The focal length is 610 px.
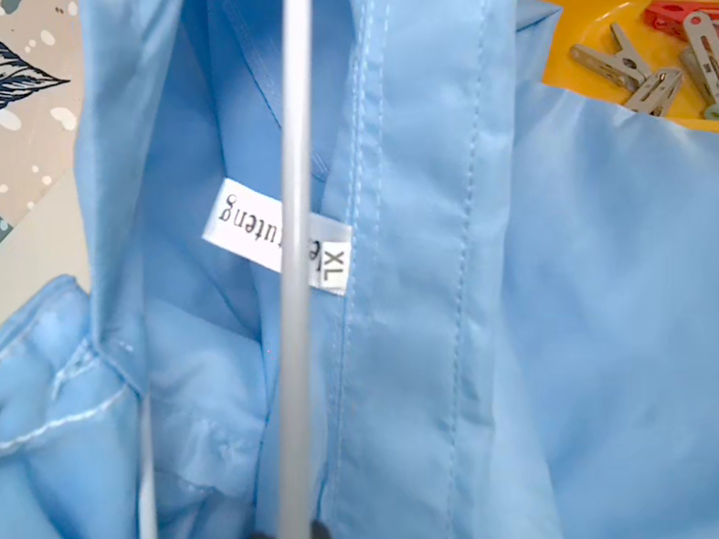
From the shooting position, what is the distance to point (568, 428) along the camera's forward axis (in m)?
0.20

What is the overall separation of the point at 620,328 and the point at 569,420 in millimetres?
31

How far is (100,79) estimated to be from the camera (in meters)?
0.10

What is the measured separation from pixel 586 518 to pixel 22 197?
59.4 cm

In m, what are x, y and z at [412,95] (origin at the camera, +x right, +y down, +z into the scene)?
(0.011, -0.037, 0.136)

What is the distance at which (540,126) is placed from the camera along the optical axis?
9.36 inches

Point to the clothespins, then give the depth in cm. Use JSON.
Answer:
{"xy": [711, 60], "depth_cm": 35.8}

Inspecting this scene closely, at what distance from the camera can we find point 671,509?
0.571 feet

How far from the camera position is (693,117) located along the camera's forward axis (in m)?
0.35

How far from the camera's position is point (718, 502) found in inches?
6.71

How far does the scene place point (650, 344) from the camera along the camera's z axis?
0.20m

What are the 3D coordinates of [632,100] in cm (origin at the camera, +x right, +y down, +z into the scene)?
(15.2, -9.2, 36.9)

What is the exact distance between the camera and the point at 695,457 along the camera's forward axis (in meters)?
0.18

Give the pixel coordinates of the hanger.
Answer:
[293, 51]
